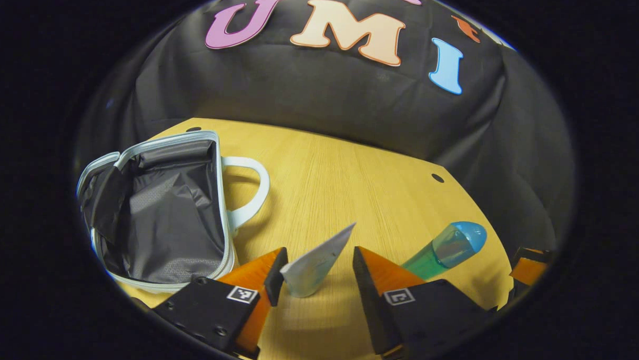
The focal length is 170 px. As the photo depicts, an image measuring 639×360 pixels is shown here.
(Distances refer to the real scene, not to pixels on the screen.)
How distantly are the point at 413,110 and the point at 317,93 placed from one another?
32.3 cm

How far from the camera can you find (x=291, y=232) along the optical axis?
0.774ft

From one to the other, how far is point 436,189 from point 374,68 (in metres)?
0.474

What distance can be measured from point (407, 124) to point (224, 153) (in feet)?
1.904

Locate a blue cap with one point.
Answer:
(473,235)

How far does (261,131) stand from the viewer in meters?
0.518

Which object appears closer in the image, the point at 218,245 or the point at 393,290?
the point at 393,290

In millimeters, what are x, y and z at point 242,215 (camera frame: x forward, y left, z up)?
(184, 93, -48)

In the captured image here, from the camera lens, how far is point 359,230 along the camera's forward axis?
26.4 centimetres

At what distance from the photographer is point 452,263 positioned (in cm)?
8.4

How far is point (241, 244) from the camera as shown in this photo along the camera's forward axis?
0.644 feet

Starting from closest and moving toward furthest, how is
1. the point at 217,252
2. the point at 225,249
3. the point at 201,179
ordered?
1. the point at 225,249
2. the point at 217,252
3. the point at 201,179

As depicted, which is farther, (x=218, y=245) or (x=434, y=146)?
(x=434, y=146)

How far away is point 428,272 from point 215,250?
23.2 cm

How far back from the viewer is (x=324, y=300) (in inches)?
6.08

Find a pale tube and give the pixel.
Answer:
(316, 265)

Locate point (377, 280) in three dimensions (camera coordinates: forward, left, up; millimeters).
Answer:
(82, -35, -70)

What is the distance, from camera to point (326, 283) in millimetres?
176

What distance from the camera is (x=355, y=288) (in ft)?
0.570

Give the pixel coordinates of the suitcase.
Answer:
(161, 215)
